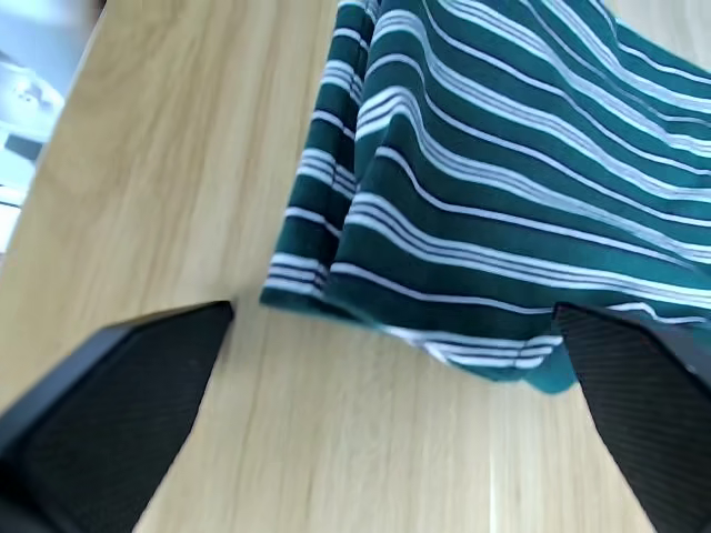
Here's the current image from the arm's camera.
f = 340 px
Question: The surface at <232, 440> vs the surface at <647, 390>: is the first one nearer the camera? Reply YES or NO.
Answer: NO.

